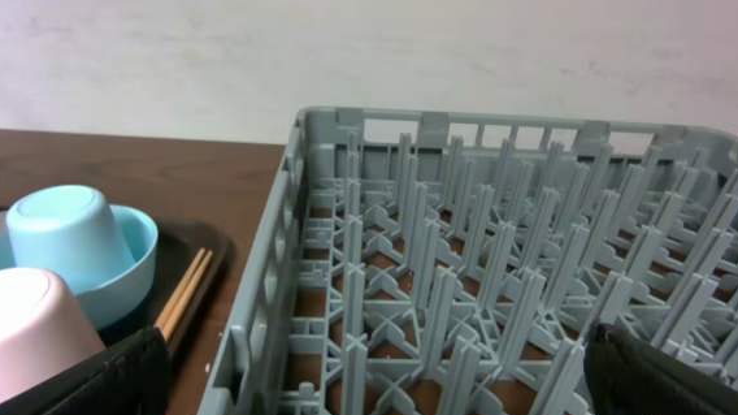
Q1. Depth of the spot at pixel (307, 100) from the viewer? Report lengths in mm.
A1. Roughly 576 mm

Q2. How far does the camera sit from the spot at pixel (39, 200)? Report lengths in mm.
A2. Roughly 279 mm

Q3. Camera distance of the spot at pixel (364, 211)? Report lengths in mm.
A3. Roughly 439 mm

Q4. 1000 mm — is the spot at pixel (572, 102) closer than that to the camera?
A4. Yes

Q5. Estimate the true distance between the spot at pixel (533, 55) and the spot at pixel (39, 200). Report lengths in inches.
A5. Roughly 21.3 in

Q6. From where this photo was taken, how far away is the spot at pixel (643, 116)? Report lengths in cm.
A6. Roughly 57.7 cm

